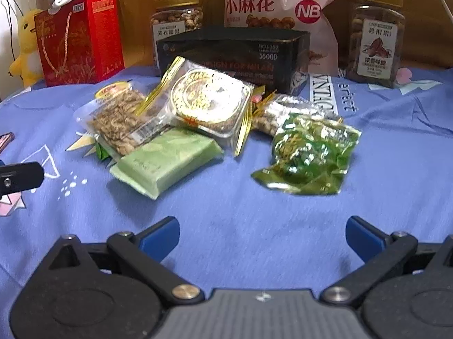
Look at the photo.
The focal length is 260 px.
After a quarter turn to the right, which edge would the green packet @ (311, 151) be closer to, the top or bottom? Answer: bottom
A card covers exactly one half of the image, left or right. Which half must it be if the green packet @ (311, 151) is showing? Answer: left
